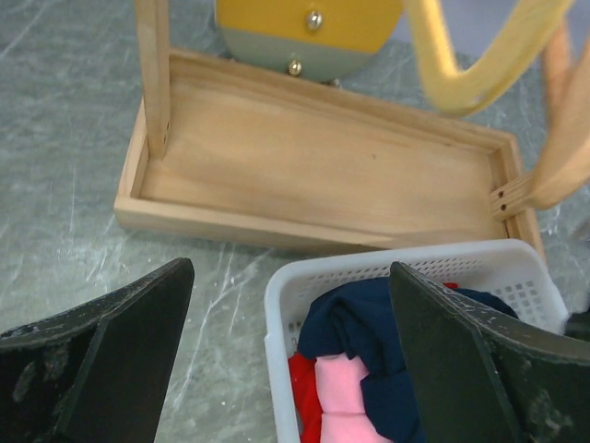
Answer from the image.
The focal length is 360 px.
Determine whether the point at (51, 149) is positioned at a distance of less than 20 centimeters from the camera. True or false?
false
I'd like the distance from the camera to the point at (64, 297).
36.8 centimeters
What's the distance from my viewpoint to the point at (584, 282)?
58.7 centimeters
Along the viewing direction, how far away is the point at (74, 364)?
7.5 centimeters
